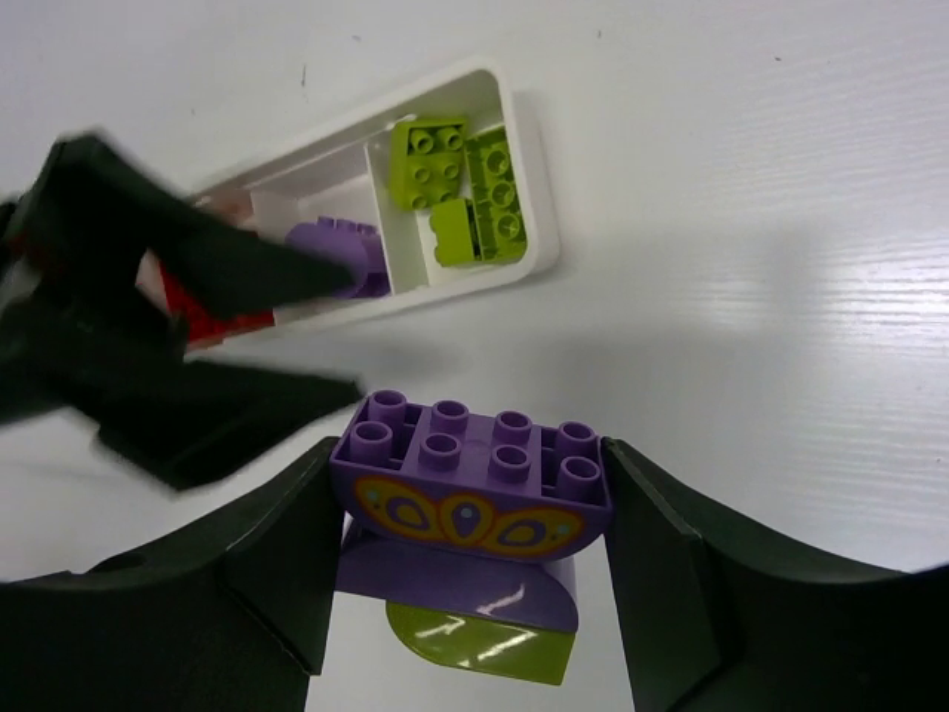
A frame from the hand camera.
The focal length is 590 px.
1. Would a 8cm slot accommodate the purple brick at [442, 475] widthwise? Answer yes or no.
yes
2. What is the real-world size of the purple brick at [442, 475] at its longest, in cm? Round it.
6cm
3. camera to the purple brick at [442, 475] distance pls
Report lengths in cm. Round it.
12cm
